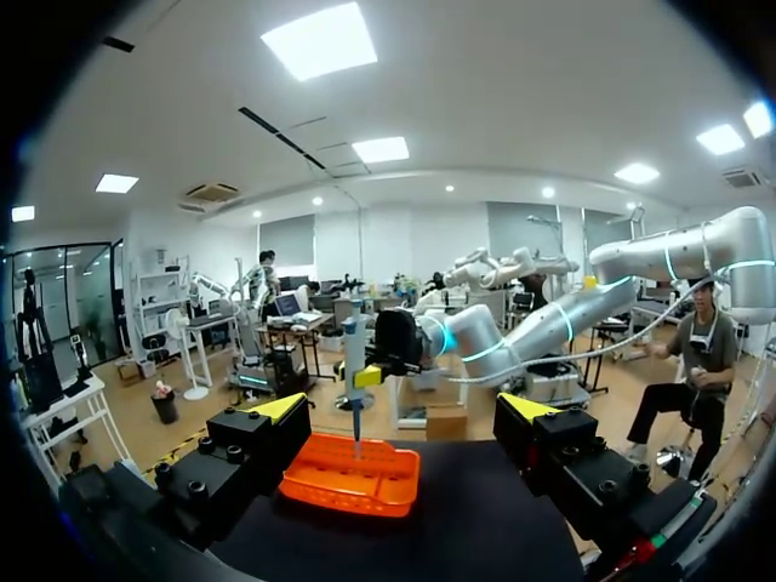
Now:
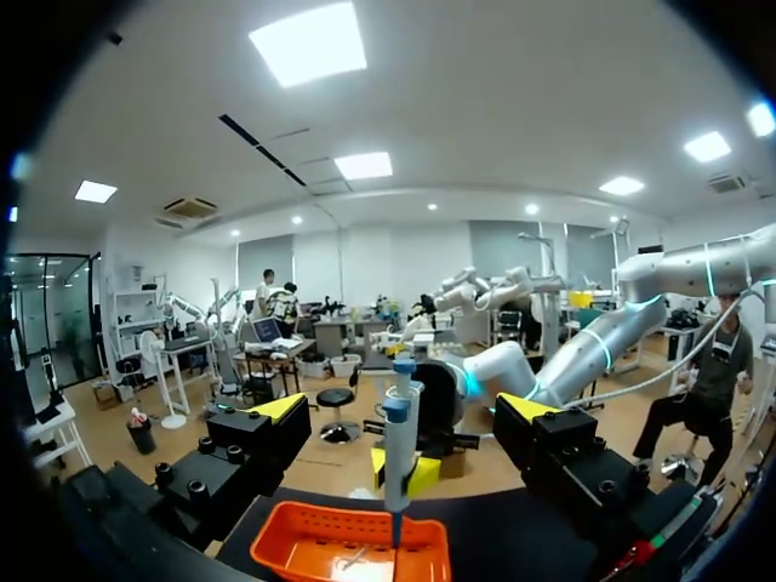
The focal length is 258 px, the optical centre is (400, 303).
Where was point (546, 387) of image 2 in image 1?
[508, 345]
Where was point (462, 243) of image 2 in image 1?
[480, 223]
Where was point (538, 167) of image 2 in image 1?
[552, 152]
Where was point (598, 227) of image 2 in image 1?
[616, 213]
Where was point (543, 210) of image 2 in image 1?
[559, 194]
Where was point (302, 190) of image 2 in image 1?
[322, 173]
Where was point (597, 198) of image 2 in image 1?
[613, 184]
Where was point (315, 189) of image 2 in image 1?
[335, 172]
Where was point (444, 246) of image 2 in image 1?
[462, 227]
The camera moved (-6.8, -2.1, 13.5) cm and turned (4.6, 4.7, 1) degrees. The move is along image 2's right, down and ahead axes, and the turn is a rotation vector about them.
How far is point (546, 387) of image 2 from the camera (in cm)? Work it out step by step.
In image 1: (508, 345)
Lens distortion: too large to triangulate
Depth ~ 38.0 cm
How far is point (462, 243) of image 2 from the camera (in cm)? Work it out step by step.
In image 1: (480, 223)
Lens distortion: small
With the camera's turn undone = (480, 223) rotated by (-4.6, -4.7, -1) degrees = (455, 246)
Shift in x = 455 - 462 = -7 px, too small to triangulate
Depth ~ 474.5 cm
